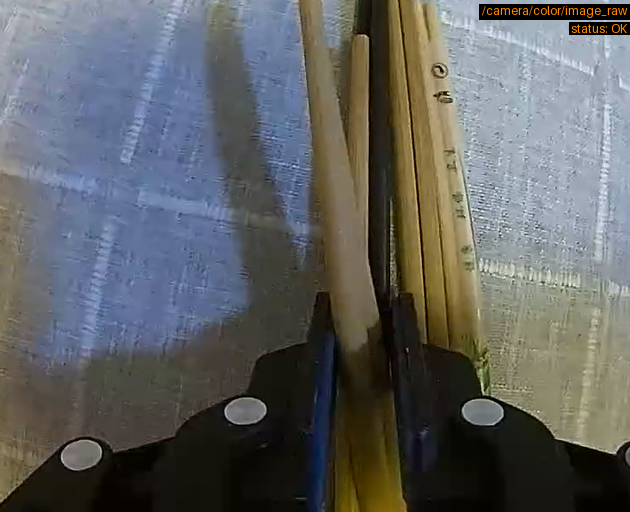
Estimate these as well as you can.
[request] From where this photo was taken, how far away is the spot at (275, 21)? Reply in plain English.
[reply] 13.7 centimeters or so.
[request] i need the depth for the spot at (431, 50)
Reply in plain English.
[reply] Depth: 14.2 centimeters.
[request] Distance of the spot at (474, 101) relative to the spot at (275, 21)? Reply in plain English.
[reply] About 6.3 centimeters.
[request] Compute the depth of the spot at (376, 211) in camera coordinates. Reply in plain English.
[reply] It's roughly 13.4 centimeters from the lens.
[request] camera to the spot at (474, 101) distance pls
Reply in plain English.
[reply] It's roughly 14.5 centimeters from the lens.
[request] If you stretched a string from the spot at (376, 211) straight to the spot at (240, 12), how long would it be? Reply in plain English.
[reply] Roughly 6.7 centimeters in a straight line.
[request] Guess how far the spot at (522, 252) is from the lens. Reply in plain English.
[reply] It's roughly 14.4 centimeters from the lens.
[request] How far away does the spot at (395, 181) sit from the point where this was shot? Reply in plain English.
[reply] The spot at (395, 181) sits about 13.7 centimeters away.
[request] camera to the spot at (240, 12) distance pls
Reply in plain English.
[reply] Somewhere near 13.6 centimeters.
